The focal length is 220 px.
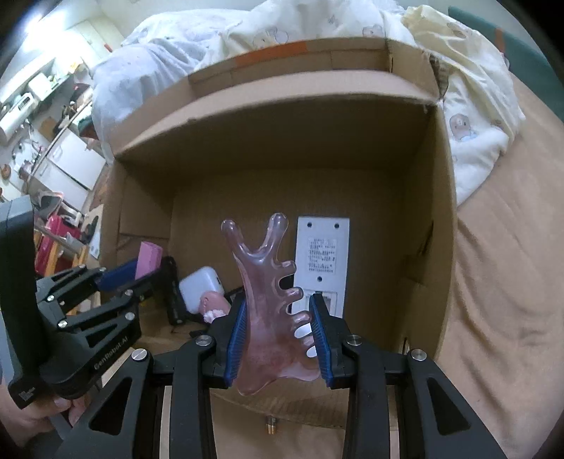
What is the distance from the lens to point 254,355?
0.385 feet

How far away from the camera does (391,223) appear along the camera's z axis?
17.3 cm

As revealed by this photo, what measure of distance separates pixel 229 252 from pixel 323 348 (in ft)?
0.55

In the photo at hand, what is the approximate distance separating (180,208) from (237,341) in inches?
8.77

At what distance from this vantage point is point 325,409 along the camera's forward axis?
4.07 inches

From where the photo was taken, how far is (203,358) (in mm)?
70

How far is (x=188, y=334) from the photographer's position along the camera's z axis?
193 mm

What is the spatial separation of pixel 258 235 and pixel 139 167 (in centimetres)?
16.1

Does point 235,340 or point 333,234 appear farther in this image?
point 333,234

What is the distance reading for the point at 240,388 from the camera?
11.5 centimetres

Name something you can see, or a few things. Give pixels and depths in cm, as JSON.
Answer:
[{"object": "bottle", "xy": [150, 256], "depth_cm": 16.7}]

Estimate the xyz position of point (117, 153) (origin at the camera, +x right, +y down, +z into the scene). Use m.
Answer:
(-0.168, -0.094, 0.162)

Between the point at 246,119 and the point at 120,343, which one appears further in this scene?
the point at 246,119

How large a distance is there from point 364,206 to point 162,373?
188mm

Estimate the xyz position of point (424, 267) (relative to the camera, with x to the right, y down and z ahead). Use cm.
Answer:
(9.0, 1.4, 11.4)

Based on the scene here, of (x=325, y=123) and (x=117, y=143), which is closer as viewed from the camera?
(x=325, y=123)

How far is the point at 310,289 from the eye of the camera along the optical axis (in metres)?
0.18

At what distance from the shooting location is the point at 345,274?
0.17 metres
